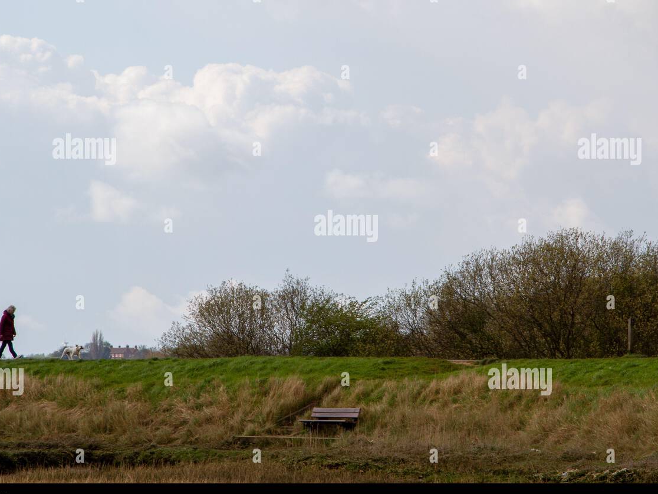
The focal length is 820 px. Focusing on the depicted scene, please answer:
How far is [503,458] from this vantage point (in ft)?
56.7

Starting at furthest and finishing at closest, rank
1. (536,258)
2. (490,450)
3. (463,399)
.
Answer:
1. (536,258)
2. (463,399)
3. (490,450)

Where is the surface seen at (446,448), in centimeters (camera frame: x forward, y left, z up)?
(1844, -263, -453)

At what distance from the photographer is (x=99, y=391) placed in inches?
1105

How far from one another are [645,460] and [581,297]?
22977 millimetres

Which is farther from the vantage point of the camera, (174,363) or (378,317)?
(378,317)

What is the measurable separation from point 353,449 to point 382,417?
4543 millimetres

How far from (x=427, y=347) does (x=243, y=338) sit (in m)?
9.95

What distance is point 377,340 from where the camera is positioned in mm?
42232

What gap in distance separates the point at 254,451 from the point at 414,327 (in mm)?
25972

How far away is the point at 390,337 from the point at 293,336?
16.9 feet

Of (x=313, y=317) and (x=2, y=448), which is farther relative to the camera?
(x=313, y=317)

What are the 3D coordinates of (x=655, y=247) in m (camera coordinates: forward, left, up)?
(44.67, -17.85, -0.03)

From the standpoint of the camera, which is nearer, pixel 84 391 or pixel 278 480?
pixel 278 480

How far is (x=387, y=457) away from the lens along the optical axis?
58.0 ft

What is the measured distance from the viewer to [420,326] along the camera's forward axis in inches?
1747

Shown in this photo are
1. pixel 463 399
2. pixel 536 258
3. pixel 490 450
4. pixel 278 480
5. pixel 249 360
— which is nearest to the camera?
pixel 278 480

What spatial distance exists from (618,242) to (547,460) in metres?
28.7

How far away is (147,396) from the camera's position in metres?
27.2

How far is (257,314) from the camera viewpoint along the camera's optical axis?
45343 millimetres

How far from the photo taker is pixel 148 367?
30375mm

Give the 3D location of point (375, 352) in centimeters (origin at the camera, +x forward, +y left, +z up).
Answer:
(4123, -232, -530)
